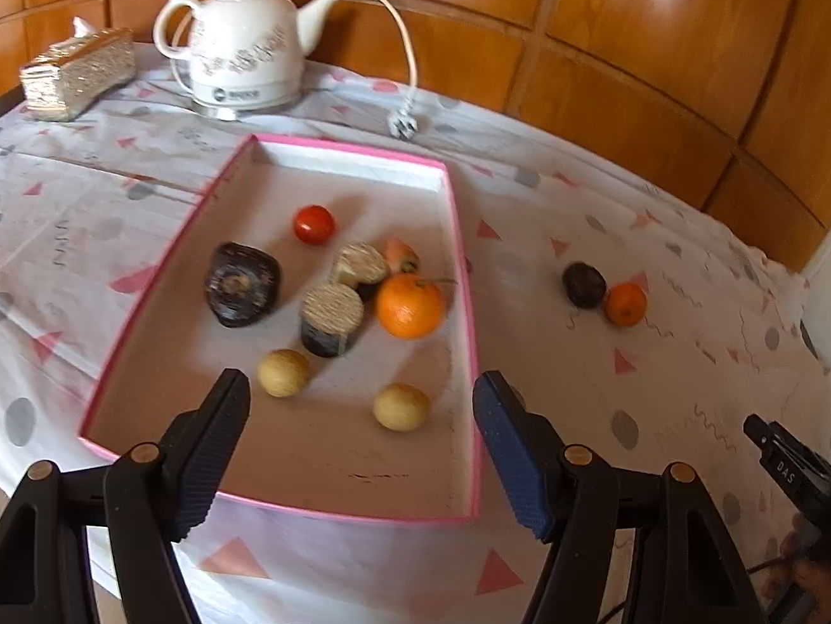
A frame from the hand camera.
Input: Which side of the large orange seen at (411, 303), left or right in the camera view, faces away from the white teapot?
Output: right
Input: From the camera's view, which of the two is not the rightmost: the dark round fruit seen at (583, 282) or the white teapot?
Output: the white teapot
Input: If objects in the photo were listed from top to bottom, which of the white teapot or the dark round fruit seen at (583, 282) would come later?
Output: the dark round fruit
Input: Compared with the large orange seen at (411, 303), is the pink-rimmed tray seen at (316, 451) the object that calls for a wider grip from the robot hand?
Output: yes
Input: Is the arm more likely to bump nearby things while moving the pink-rimmed tray seen at (316, 451) than while moving the dark round fruit seen at (583, 282)?
Output: yes
Input: Subtracting the camera distance of the large orange seen at (411, 303) from that of the white teapot, is the result positive or negative?
Output: positive
